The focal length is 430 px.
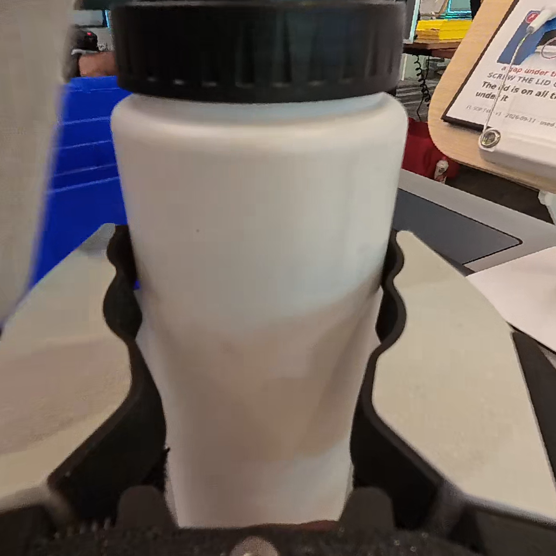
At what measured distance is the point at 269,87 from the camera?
0.248 feet

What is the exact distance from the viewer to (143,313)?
0.12 meters

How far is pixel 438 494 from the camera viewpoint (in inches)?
2.53

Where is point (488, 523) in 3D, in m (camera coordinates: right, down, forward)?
(0.028, 0.032, 0.060)

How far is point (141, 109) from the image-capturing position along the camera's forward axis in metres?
0.08

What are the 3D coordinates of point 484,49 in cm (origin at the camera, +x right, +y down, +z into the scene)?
(14.3, -16.0, 30.6)

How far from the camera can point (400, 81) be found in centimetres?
428.4

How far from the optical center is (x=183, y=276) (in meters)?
0.10

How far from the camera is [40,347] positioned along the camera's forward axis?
80 mm

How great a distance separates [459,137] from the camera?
1.006ft

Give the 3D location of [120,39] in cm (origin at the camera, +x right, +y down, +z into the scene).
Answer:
(-3.1, -4.7, 8.2)

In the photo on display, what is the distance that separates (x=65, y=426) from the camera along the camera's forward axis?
6.7cm
